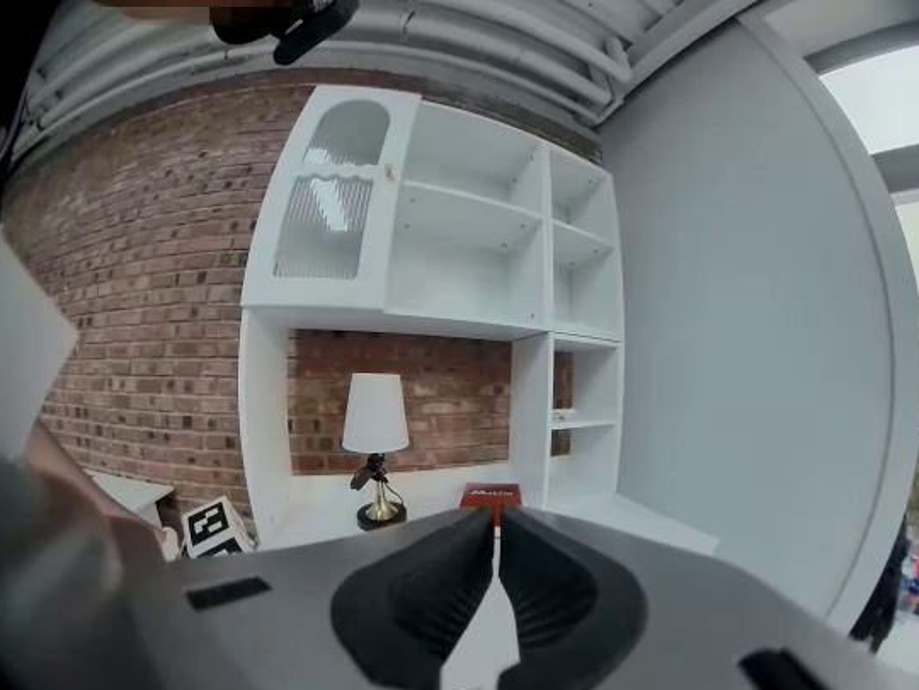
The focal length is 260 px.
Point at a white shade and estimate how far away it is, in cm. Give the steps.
Pixel: (375, 409)
Edges: (376, 375), (376, 452)
Size in the image = 452 - 375 = 77 px
Actual size ≈ 17.1 cm
Distance from the camera = focal length × actual size / size in the image = 260 × 17.1 / 77 = 57.7 cm
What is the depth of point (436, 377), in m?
0.86
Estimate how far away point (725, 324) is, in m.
0.71
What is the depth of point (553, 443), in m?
1.02
